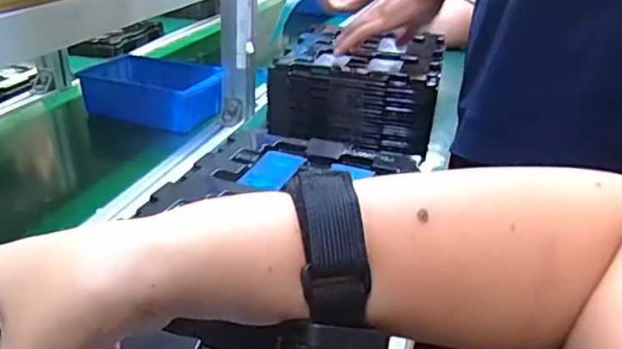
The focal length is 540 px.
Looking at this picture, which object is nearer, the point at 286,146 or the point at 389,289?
the point at 389,289

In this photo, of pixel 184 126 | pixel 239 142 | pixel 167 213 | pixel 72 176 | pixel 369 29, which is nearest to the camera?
pixel 167 213

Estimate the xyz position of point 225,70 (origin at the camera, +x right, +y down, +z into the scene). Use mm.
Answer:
(-128, -153, 806)

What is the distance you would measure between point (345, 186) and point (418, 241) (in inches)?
1.41

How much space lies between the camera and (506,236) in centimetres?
21.8

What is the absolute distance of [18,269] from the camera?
0.204 m

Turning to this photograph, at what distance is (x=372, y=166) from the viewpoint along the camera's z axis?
0.570 meters

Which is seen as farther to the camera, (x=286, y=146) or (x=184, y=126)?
(x=184, y=126)

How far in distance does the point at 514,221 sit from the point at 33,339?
19.0cm

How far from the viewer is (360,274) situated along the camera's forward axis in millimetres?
213

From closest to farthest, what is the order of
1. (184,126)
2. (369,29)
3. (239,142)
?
(239,142) → (369,29) → (184,126)

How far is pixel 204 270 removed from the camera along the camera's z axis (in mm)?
200

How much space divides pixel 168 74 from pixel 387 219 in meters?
0.750

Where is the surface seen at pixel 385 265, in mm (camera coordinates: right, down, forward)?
(29, 36, 214)

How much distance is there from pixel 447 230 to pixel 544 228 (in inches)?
1.47

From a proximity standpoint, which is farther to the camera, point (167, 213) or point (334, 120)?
point (334, 120)

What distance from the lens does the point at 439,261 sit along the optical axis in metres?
0.215

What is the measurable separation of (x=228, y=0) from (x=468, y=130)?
1.192 feet

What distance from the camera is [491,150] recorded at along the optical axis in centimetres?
67.4

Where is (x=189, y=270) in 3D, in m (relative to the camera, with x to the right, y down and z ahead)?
(-0.046, 0.036, 0.198)

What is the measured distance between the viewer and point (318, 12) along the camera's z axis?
1028 millimetres

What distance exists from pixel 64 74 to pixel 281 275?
86.7 cm

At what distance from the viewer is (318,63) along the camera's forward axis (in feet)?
2.515
